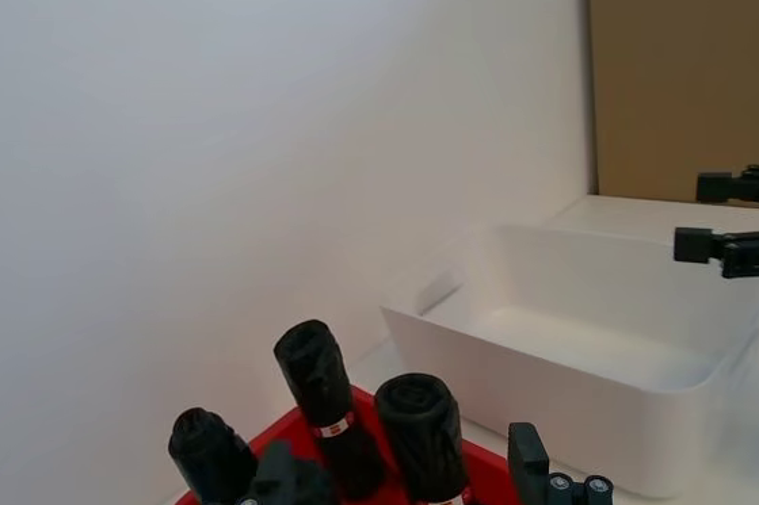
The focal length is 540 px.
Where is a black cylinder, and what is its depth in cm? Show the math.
Pixel: (419, 410)
Opposite edges: (404, 480), (462, 460)
Size in pixels = sqrt((462 - 404)**2 + (480 - 460)**2) = 61 px
True size ~ 3.6 cm
Depth = focal length * true size / size in pixels = 540 * 3.6 / 61 = 31.9 cm
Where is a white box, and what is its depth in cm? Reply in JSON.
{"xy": [594, 339], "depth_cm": 55.8}
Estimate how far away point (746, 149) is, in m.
0.72
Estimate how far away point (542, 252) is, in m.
0.57
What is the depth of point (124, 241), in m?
0.44
